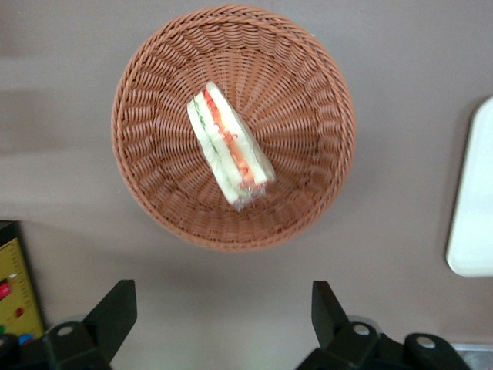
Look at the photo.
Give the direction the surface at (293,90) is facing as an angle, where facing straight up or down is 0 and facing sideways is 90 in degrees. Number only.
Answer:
11
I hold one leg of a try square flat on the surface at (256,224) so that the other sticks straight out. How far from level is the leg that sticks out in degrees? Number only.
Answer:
35
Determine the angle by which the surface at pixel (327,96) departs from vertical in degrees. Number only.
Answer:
25
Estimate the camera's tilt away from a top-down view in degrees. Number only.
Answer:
19
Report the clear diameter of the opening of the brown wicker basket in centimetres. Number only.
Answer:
27
